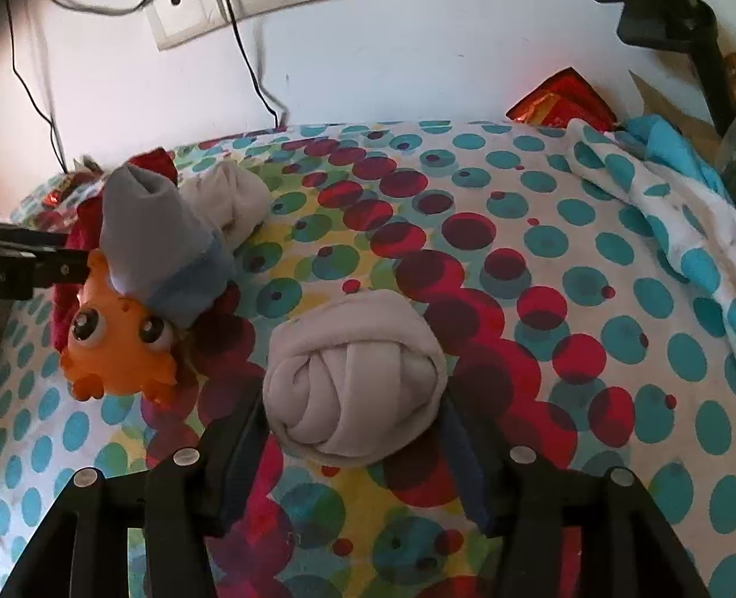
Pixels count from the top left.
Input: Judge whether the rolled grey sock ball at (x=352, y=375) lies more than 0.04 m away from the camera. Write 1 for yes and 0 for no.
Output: 1
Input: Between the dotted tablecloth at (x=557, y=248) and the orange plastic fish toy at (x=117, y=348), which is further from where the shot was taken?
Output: The dotted tablecloth.
